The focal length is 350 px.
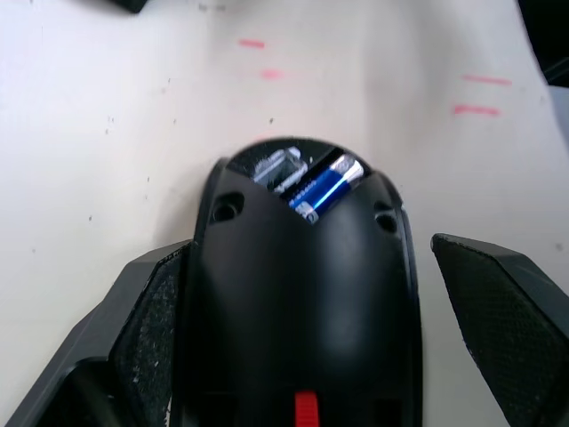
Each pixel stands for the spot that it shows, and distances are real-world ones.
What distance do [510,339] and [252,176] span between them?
0.238 feet

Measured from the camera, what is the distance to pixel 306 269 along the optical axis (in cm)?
8.6

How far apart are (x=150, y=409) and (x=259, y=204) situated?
0.171ft

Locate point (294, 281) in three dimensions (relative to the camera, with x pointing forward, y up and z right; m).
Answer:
(0.084, -0.016, 0.002)

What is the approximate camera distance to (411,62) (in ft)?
0.534

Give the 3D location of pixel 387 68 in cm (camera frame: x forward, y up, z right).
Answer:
(16.0, 6.7, 4.7)

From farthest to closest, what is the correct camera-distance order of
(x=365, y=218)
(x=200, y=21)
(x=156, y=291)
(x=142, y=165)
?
(x=200, y=21), (x=142, y=165), (x=365, y=218), (x=156, y=291)

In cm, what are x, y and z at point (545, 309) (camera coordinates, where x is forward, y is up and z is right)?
(6.0, -1.7, 4.5)

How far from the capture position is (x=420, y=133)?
14.5 centimetres

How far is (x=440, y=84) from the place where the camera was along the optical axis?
6.23 inches

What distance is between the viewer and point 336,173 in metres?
0.105

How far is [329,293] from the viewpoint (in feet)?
0.276

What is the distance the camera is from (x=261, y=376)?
2.93 inches

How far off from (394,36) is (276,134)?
0.086m

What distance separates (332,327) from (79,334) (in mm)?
51

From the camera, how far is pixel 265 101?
145 mm

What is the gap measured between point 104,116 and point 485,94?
0.537ft

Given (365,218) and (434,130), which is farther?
(434,130)

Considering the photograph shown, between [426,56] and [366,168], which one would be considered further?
[426,56]

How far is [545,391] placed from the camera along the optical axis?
6.0 cm

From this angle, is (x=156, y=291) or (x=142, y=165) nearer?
(x=156, y=291)

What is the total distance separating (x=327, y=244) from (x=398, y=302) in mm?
23

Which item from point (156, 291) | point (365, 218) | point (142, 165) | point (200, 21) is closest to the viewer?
point (156, 291)
